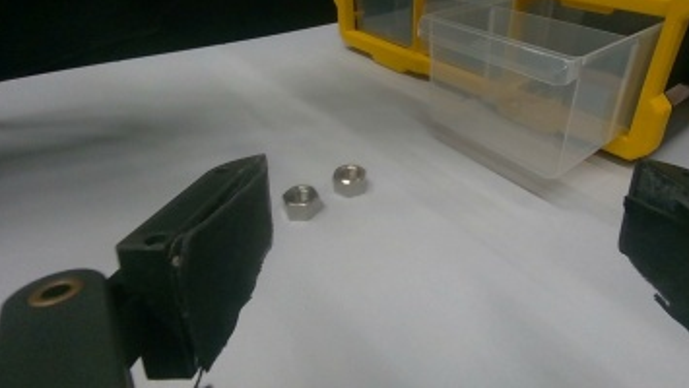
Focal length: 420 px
Question: Not the length, the width: how wide is the nut at pixel column 301, row 200?
(A) 2.1 cm
(B) 12.9 cm
(C) 7.0 cm
(D) 3.9 cm
Answer: A

